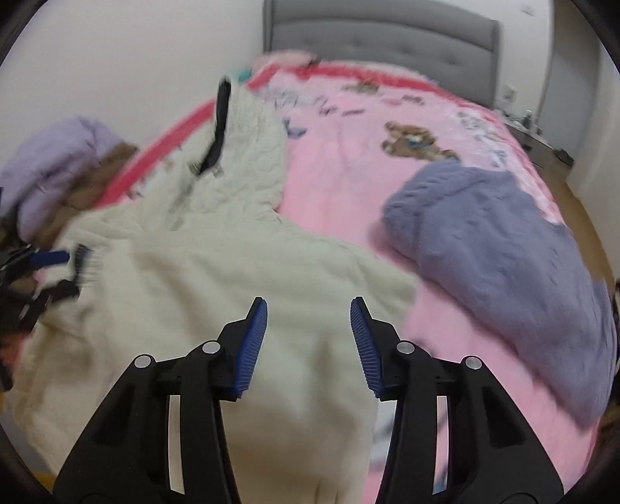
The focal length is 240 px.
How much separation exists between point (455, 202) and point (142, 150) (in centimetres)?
76.7

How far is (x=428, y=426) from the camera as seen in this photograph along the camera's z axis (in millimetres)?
41

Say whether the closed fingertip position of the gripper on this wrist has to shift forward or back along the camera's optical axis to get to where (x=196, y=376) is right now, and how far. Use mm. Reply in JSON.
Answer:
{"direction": "back", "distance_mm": 70}

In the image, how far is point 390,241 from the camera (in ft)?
0.904

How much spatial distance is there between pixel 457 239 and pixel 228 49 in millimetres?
1459

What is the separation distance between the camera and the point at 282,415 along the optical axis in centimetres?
12.9

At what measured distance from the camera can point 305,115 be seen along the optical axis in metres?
0.603

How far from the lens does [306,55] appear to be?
1.091 m

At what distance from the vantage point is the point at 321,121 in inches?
22.24

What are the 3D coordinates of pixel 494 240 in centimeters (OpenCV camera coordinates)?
(22.9, -0.6, 22.9)

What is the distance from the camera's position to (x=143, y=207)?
287mm

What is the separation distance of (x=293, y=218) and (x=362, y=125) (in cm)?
37.4

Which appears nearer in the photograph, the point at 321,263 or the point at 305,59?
the point at 321,263

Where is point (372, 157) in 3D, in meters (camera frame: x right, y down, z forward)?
(0.125, -0.172, 0.436)

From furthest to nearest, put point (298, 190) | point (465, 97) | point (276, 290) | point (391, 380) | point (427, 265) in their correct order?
point (465, 97)
point (298, 190)
point (427, 265)
point (276, 290)
point (391, 380)

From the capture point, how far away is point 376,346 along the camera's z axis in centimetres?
7.9

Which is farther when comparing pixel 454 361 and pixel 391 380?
pixel 454 361

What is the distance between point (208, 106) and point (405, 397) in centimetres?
95.0

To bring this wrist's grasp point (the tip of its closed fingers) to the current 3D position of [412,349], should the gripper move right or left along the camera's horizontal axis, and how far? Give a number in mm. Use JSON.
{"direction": "right", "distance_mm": 35}

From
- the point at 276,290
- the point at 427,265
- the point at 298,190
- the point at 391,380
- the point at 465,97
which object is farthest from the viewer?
the point at 465,97

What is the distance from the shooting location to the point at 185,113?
2.965 feet

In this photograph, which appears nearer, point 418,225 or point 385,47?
point 418,225

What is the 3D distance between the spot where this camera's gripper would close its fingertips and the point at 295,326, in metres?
0.050

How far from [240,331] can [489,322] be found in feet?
0.845

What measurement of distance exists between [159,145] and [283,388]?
26.79 inches

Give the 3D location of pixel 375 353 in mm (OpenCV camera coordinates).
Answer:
(24, 39, 76)

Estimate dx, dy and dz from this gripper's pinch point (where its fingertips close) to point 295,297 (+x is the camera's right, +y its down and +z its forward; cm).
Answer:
(-1.2, 0.5, 5.4)
